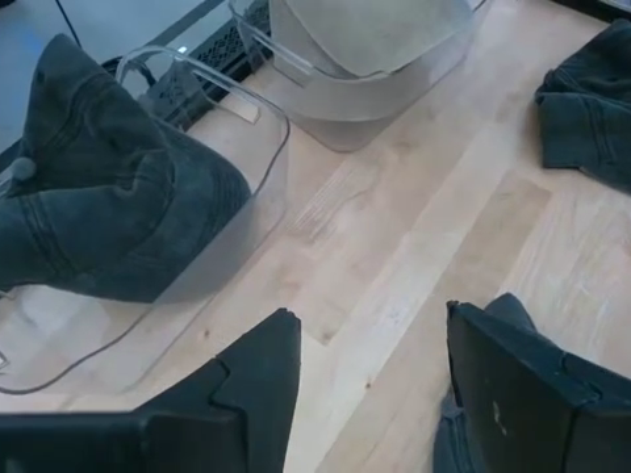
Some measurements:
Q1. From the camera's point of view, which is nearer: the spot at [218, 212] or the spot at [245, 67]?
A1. the spot at [218, 212]

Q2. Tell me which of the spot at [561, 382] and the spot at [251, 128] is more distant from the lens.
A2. the spot at [251, 128]

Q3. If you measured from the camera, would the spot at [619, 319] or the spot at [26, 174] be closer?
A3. the spot at [26, 174]

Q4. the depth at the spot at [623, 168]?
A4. around 0.398 m

